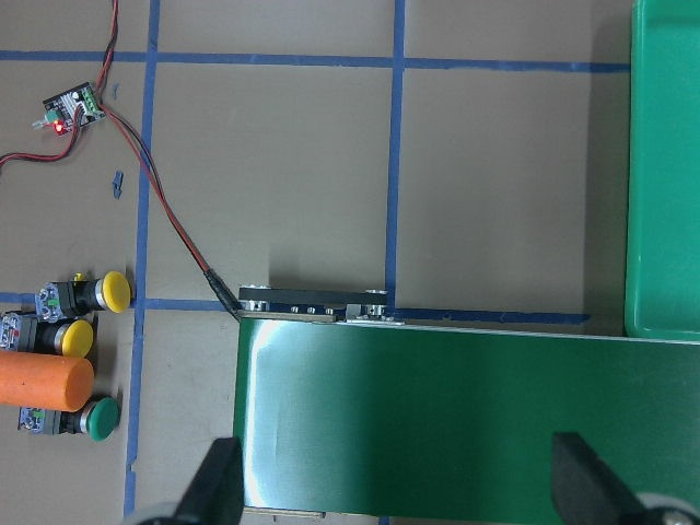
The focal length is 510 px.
[request] What's the length of the vector from the spot at pixel [181, 132] to the spot at pixel [536, 438], in meters? Answer in a sentence.
[reply] The spot at pixel [181, 132] and the spot at pixel [536, 438] are 0.419 m apart.
[request] Please identify which of the spot at pixel [315, 325] and the spot at pixel [605, 334] is nearest the camera. Answer in a sentence.
[reply] Between the spot at pixel [605, 334] and the spot at pixel [315, 325], the nearer to the camera turns out to be the spot at pixel [315, 325].
[request] Looking at this photo, what's the depth of the spot at pixel [619, 451], in meters? Answer in a sentence.
[reply] As far as I can tell, the spot at pixel [619, 451] is 0.400 m from the camera.
[request] Say how far the spot at pixel [619, 451] is from the spot at pixel [515, 325]. Give it in meters. Answer in a sentence.
[reply] Between the spot at pixel [619, 451] and the spot at pixel [515, 325], the distance is 0.132 m.
[request] What is the distance between the camera and the spot at pixel [536, 438], in meters? Answer in a sentence.
[reply] The picture puts the spot at pixel [536, 438] at a depth of 0.401 m.
[request] Is the spot at pixel [181, 132] at less than 0.23 m from the camera?
[reply] nope
[request] depth from camera for the spot at pixel [63, 336]
Give it in meters. Answer in a sentence.
[reply] From the lens, the spot at pixel [63, 336] is about 0.460 m away.
